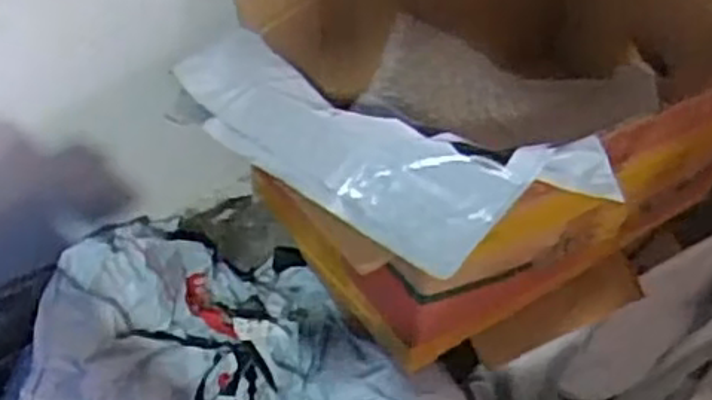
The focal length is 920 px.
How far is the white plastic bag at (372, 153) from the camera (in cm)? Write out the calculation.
Edge pixels: (178, 62), (620, 202)
Physical size ≈ 34.8 cm
Apparent size = √((620 - 178)² + (202 - 62)²) = 464 px
Depth = focal length × physical size / apparent size = 920 × 34.8 / 464 = 69.0 cm
